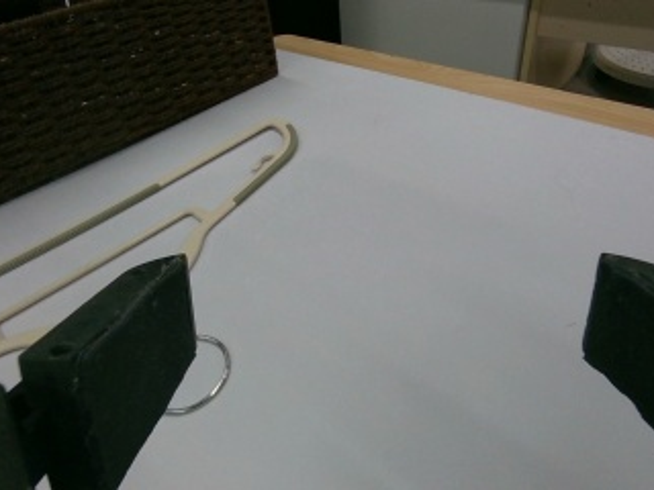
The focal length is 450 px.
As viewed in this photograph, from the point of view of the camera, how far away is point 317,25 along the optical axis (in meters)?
1.357

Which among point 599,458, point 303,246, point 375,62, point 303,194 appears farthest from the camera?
point 375,62

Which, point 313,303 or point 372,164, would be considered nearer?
point 313,303

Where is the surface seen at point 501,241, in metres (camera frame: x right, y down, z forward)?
(0.113, -0.002, 0.282)

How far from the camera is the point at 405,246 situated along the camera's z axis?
29.2 centimetres

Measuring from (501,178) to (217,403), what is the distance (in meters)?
0.252

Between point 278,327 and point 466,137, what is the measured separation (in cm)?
24.0

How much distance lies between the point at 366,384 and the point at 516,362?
76mm

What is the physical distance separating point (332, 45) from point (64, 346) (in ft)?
2.153

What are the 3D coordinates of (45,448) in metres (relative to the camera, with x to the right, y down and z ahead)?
(-0.040, 0.029, 0.065)

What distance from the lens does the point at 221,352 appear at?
0.814 ft

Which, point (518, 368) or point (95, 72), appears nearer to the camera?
point (518, 368)

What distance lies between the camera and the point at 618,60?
1550mm

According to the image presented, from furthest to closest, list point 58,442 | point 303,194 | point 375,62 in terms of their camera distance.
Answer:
point 375,62 > point 303,194 > point 58,442

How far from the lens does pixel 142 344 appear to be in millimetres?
77

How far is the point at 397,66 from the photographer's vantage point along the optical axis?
22.00 inches

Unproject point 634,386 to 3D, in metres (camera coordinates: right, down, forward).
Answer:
(0.054, 0.025, 0.075)

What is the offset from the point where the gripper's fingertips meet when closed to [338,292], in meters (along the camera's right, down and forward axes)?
(-0.007, 0.023, 0.157)

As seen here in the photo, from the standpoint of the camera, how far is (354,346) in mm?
239

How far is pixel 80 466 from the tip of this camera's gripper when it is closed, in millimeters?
73

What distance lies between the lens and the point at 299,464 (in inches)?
7.73

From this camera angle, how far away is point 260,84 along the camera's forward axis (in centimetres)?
52.4

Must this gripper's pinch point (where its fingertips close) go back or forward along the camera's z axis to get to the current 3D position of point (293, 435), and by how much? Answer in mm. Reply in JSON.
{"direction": "forward", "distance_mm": 95}

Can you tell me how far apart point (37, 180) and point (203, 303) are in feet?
0.765

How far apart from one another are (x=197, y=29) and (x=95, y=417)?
0.456 m

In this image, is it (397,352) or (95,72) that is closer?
(397,352)

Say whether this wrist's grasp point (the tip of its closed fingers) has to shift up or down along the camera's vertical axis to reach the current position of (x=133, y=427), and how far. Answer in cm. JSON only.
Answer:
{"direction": "down", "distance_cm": 2.4}
